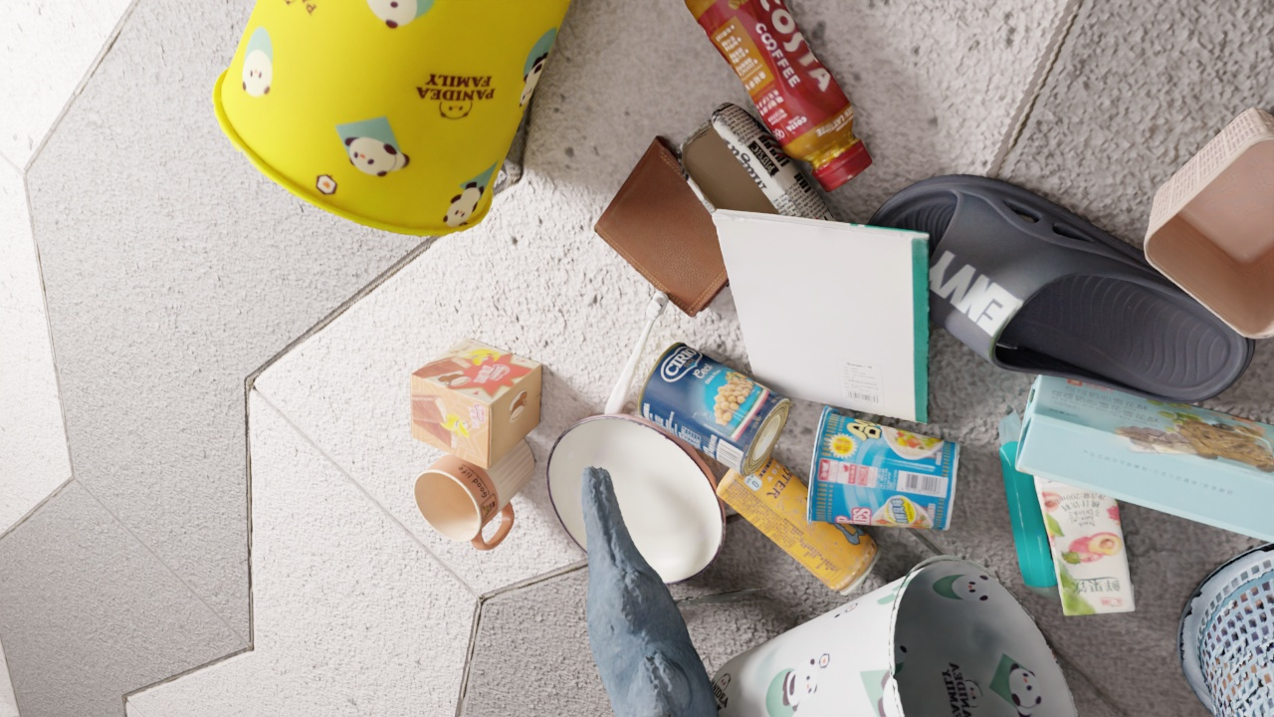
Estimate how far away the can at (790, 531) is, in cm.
81.3
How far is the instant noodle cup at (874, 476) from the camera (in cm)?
73.9
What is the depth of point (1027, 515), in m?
0.73
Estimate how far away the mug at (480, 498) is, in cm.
95.2
